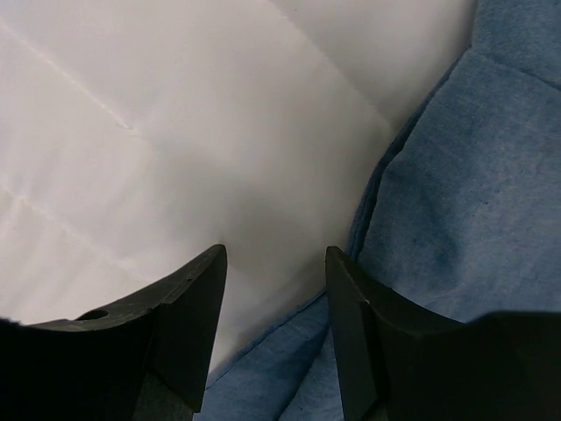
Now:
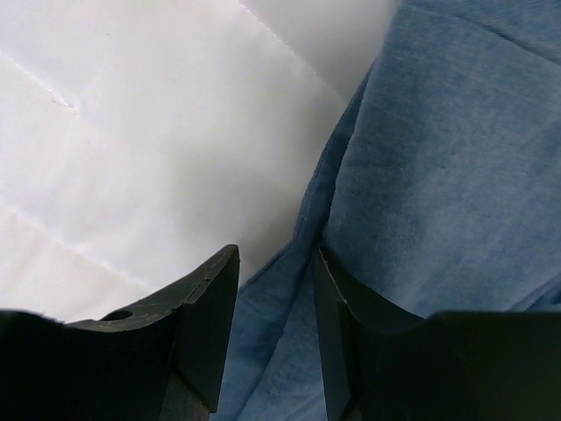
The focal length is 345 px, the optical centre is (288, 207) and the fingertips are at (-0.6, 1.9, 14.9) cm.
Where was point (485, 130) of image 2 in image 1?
[531, 170]
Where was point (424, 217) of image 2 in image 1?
[463, 248]
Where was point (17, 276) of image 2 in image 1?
[61, 289]
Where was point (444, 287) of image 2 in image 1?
[480, 312]
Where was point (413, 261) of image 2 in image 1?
[445, 284]
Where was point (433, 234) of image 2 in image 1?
[469, 262]
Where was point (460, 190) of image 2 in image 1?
[502, 224]
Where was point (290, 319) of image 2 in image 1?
[326, 342]
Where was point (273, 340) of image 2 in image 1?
[310, 360]
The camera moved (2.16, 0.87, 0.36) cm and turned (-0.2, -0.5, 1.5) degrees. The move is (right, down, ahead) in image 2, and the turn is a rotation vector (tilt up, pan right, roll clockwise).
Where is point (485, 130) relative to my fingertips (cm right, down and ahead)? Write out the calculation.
Same point in image 1: (531, 170)
Lens distortion: small
With the camera's turn undone = (531, 170) rotated by (0.2, 0.5, -1.5) degrees = (535, 162)
Shift in x = 535 - 485 = 50 px
Pixels from centre = 535 - 288 = 247 px
Depth = (focal length · move right - pixels from centre · move ahead) / shift = (345 · 2.16 - 247 · 0.36) / 50 = (745.2 - 88.92) / 50 = 656.28 / 50 = 13.1 cm
Right of the camera = (x - centre x) · depth / focal length = (485 - 288) · 13.1 / 345 = 7.5 cm
Down from the camera = (y - centre y) · depth / focal length = (130 - 207) · 13.1 / 345 = -2.9 cm
Offset = (right, down, depth) - fingertips = (7.5, -2.9, 13.1) - (-0.6, 1.9, 14.9) = (8.1, -4.8, -1.8) cm
If I closed now, would that point be between the fingertips? no
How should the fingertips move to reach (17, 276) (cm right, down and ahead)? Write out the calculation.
Same point in image 1: (61, 289)
Lens distortion: small
With the camera's turn undone = (61, 289) rotated by (0.2, 0.5, -1.5) degrees = (68, 293)
Shift in x = 68 - 17 = 51 px
Pixels from centre = 68 - 288 = -220 px
Depth = (focal length · move right - pixels from centre · move ahead) / shift = (345 · 2.16 - (-220) · 0.36) / 51 = (745.2 - (-79.2)) / 51 = 824.4 / 51 = 16.2 cm
Right of the camera ≈ -12.9 cm
Down from the camera ≈ 3.3 cm
Offset = (right, down, depth) - fingertips = (-12.9, 3.3, 16.2) - (-0.6, 1.9, 14.9) = (-12.3, 1.4, 1.3) cm
If I closed now, would that point be between the fingertips? no
